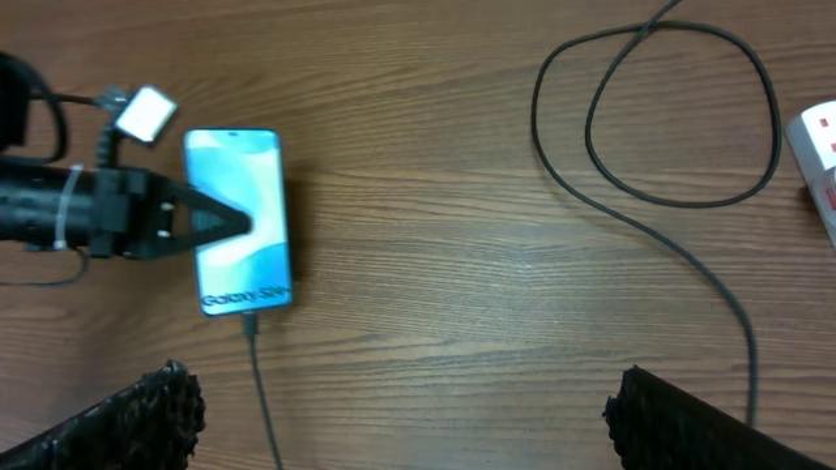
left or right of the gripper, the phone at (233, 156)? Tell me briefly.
The side of the gripper that the phone at (233, 156) is on is the left.
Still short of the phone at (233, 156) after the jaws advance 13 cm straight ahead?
Yes.
